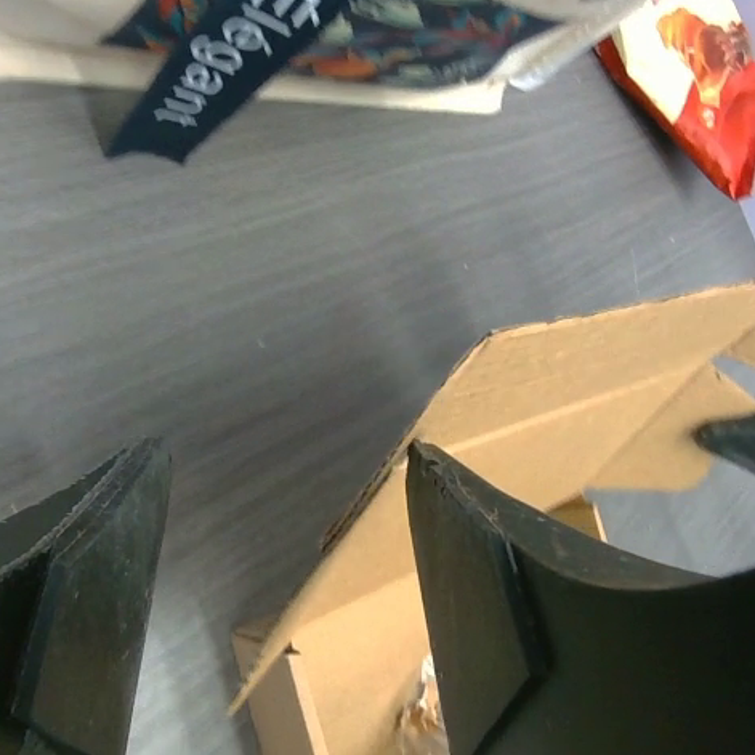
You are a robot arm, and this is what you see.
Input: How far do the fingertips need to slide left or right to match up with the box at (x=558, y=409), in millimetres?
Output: Roughly 84 mm to the right.
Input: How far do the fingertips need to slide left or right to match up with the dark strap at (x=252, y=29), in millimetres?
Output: Roughly 11 mm to the left.
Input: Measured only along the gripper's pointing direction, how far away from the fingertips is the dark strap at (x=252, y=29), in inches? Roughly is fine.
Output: 5 in along the approach axis.
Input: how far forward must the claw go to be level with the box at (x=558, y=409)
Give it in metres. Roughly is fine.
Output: 0.04 m or so.
